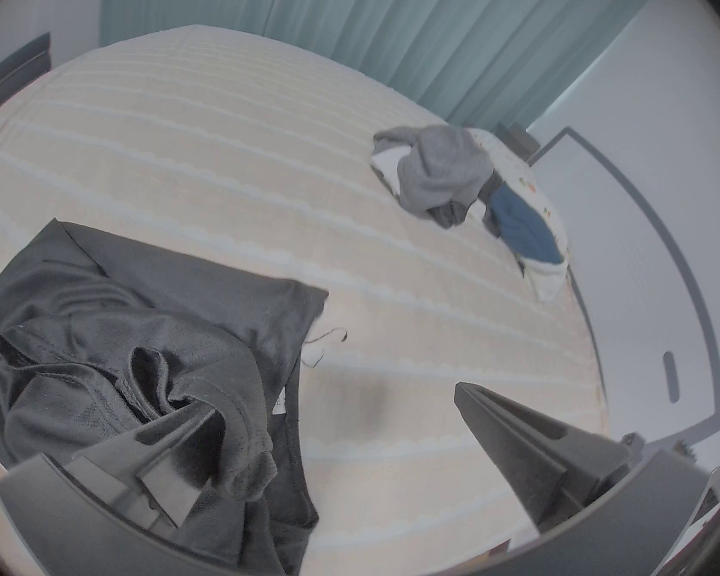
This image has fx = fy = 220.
Hey, which is nearer the camera, the point at (x=315, y=457) or the point at (x=516, y=229)? Answer: the point at (x=315, y=457)
Work out how far the point at (x=516, y=229) is from the point at (x=363, y=454). No need to be exact. Don't use digits. Answer: five hundred twenty-six millimetres
Of the point at (x=354, y=441) and the point at (x=363, y=380), which lies nearer to the camera? Answer: the point at (x=354, y=441)
From the camera, how far is the point at (x=424, y=396)? No need to be exact. Don't use digits. Answer: two hundred nine millimetres
Estimate, in the real 3D scene, the distance from the point at (x=354, y=441) to the point at (x=320, y=241). No need to be exact. Don't use digits. Answer: one hundred ninety-one millimetres
How far off is the point at (x=320, y=241) from whoever took this picture? No need to be exact. Don't use digits. Answer: two hundred twenty-nine millimetres
Find the distance between the point at (x=363, y=454) and the camera. No need to be exact. Don't use digits. Answer: one hundred fifty-nine millimetres
Taking depth into account, what's the distance between the point at (x=363, y=380) and the point at (x=315, y=457)? No need to be exact. Don't use digits. Answer: seventy-five millimetres
